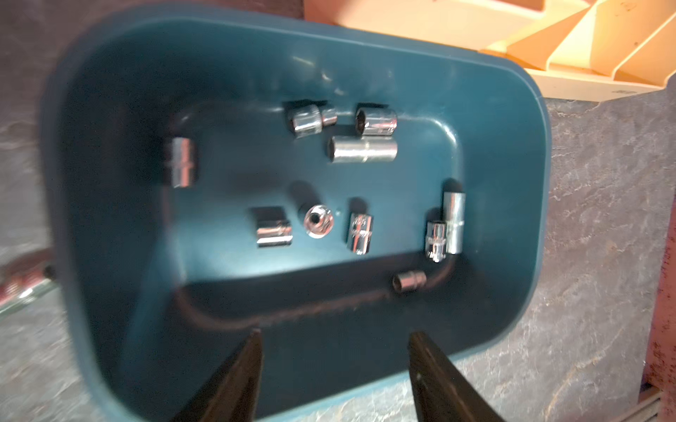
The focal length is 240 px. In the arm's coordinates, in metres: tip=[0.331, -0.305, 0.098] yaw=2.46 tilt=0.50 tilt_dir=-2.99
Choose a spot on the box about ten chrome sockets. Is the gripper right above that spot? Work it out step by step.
Box about ten chrome sockets: pixel (364, 150)
Going straight down, the gripper lands at: (296, 271)
Error right in the image ≈ 0.046 m
Error up in the image ≈ 0.081 m
Image right, in the arm's axes = (cos(yaw), sin(yaw)) = (cos(2.46), sin(2.46)) = (-0.777, 0.630)
Image up, in the arm's axes = (-sin(yaw), cos(yaw)) = (-0.630, -0.777)
Move = error right · image right + error up · image up = 0.046 · (-0.777, 0.630) + 0.081 · (-0.630, -0.777) = (-0.087, -0.034) m
New position = tip + move = (0.331, -0.305) + (-0.087, -0.034) = (0.244, -0.339) m
Length of the move = √((-0.087)² + (-0.034)²) = 0.093 m
Lined up (within 0.02 m)? 0.093 ≥ 0.02, so no
